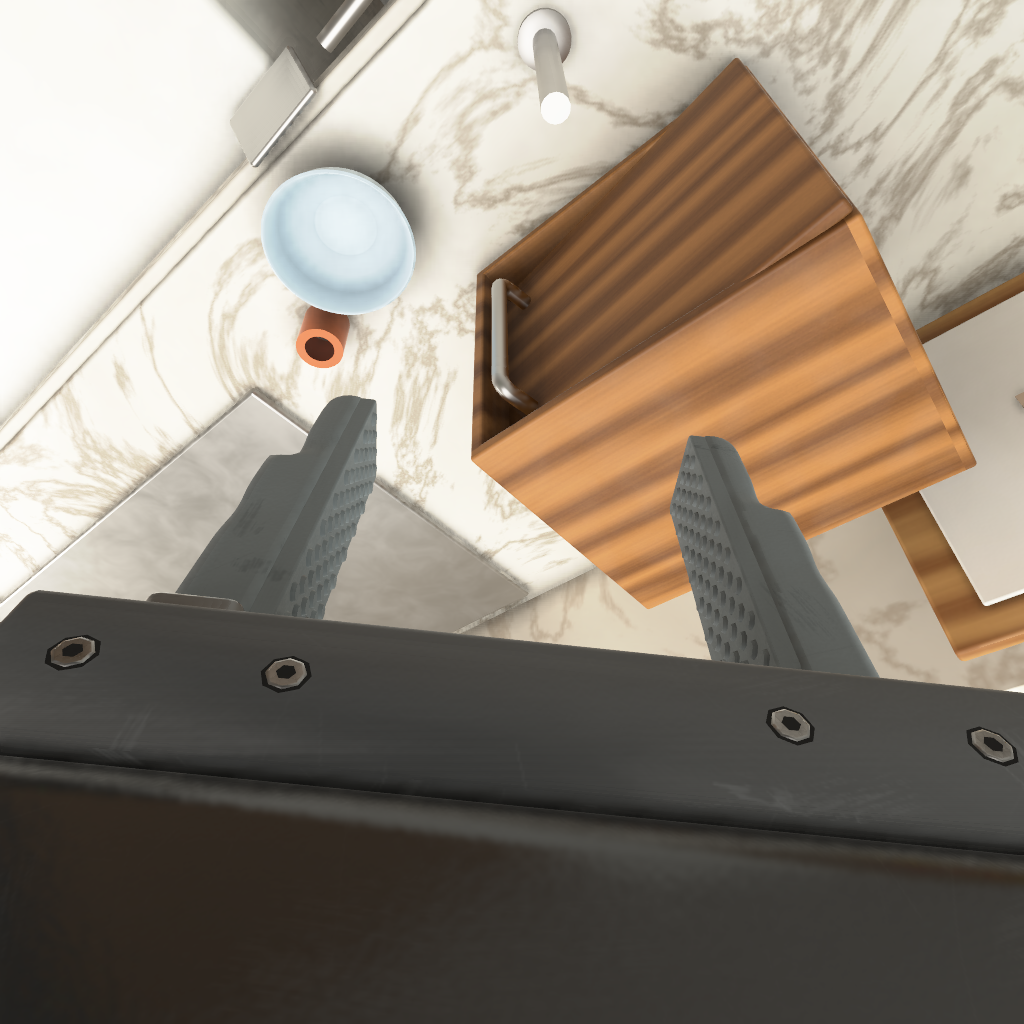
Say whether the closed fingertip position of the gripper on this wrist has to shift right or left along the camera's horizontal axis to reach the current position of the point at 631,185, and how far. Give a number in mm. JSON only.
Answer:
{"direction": "right", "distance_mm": 102}

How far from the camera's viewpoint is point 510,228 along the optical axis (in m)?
0.702

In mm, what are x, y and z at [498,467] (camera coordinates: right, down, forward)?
(-10, -34, 552)

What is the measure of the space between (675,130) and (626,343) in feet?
0.766

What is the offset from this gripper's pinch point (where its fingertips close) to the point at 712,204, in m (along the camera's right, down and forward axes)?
(0.140, -0.208, 0.352)

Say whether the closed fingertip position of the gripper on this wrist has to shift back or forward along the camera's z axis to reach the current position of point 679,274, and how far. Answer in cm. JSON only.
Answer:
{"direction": "forward", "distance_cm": 34.3}

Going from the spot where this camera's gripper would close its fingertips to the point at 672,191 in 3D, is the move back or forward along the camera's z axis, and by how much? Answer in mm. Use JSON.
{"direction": "forward", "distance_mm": 407}

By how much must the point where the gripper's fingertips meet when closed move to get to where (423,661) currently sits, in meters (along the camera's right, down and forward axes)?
(-0.013, 0.028, -0.089)

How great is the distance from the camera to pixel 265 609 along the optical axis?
0.097m

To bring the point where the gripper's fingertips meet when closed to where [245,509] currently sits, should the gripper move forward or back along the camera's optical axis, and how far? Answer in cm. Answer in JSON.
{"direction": "back", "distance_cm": 4.8}

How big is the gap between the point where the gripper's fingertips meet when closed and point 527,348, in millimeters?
502

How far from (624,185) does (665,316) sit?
217mm

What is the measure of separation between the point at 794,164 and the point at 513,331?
0.295 m

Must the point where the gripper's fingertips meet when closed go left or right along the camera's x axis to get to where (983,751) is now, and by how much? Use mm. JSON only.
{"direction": "right", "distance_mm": 43}

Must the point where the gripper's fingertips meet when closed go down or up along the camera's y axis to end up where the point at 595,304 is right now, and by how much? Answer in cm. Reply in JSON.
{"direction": "up", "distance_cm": 15.6}

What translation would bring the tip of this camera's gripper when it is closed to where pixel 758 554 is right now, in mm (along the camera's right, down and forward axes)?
(38, 20, -43)

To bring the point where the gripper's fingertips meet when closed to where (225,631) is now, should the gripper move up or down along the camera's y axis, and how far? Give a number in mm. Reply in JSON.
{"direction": "down", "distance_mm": 25}

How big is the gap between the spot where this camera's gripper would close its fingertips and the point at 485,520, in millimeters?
850

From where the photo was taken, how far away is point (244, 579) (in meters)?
0.100

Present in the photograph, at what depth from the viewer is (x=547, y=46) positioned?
0.539 meters
